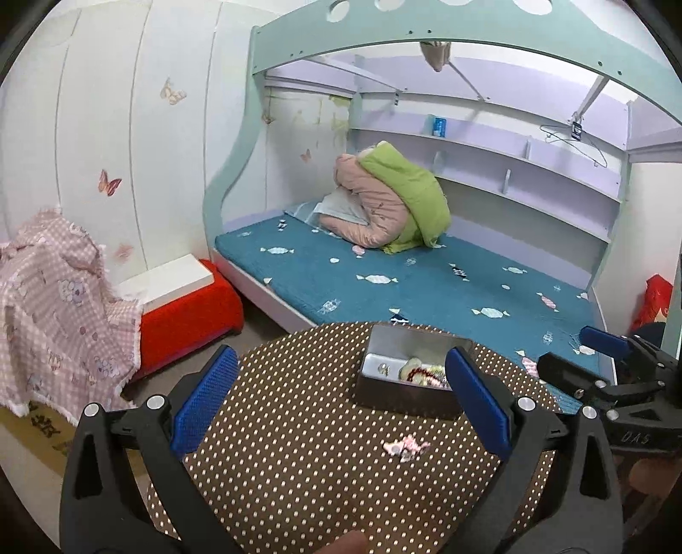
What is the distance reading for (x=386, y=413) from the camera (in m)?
0.295

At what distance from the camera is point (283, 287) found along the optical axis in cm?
101.8

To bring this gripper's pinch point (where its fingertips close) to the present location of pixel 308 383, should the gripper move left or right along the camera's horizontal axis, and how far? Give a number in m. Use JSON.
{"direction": "left", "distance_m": 0.043}

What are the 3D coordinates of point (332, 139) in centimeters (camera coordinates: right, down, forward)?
(-6.5, -98.4, 172.7)

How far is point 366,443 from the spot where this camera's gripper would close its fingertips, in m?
0.208

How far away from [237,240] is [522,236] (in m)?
1.665

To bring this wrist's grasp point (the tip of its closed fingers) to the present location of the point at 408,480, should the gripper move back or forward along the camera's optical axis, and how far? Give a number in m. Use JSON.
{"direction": "forward", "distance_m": 0.083}

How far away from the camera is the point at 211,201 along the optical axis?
49.01 inches

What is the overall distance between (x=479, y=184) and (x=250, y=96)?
1.411m

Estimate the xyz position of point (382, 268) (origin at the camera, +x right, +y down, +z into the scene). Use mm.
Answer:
(188, -27, 1199)

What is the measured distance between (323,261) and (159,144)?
1005 mm

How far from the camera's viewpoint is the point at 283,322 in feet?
3.367

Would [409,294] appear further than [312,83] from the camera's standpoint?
No

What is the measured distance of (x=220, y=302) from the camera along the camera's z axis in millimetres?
1146

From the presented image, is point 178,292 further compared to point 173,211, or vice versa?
point 173,211

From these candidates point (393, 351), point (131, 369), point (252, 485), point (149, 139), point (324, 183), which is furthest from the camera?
point (324, 183)

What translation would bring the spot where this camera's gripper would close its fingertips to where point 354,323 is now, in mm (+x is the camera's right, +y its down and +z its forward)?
(23, 48, 311)

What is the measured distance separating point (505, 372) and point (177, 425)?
0.447 metres

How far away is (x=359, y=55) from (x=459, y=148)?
1.094 metres

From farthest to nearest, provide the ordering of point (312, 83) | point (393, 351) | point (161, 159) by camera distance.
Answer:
point (312, 83) > point (161, 159) > point (393, 351)

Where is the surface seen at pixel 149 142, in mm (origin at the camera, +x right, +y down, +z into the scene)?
(-893, -614, 856)

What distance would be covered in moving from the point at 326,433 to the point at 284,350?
0.148 metres

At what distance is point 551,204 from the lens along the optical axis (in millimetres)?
1087

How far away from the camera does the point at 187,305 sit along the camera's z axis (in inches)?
39.71

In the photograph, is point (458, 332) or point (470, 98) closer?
point (458, 332)

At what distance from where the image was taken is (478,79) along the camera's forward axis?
109.2 cm

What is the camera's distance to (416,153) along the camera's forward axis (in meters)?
1.555
